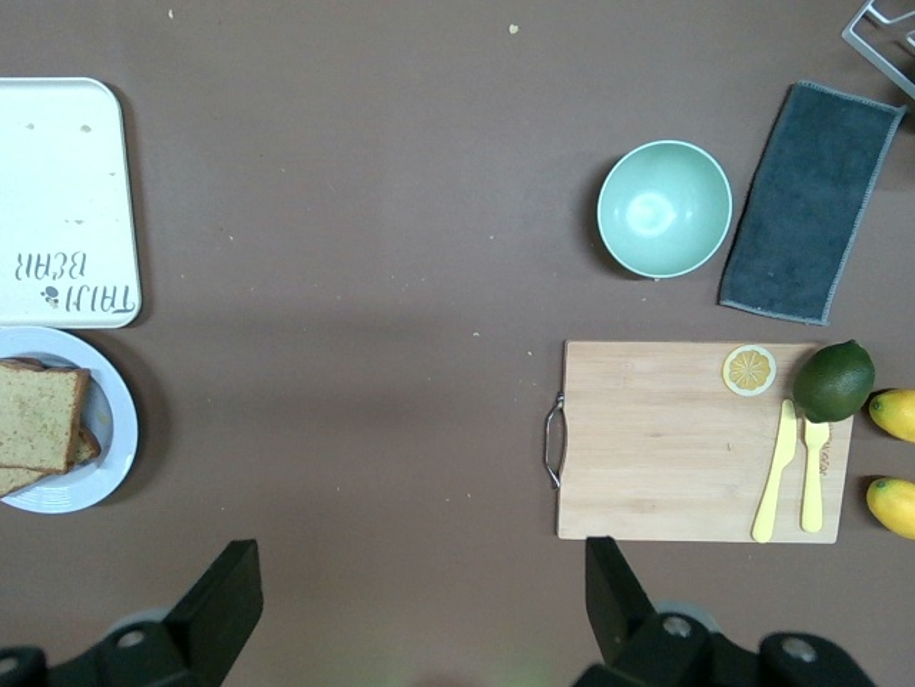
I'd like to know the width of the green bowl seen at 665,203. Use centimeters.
13 cm
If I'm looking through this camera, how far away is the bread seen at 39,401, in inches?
23 in
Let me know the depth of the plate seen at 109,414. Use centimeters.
63 cm
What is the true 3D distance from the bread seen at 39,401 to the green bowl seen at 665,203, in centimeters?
70 cm
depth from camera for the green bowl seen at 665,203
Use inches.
23 in
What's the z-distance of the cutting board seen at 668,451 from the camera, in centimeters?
63 cm
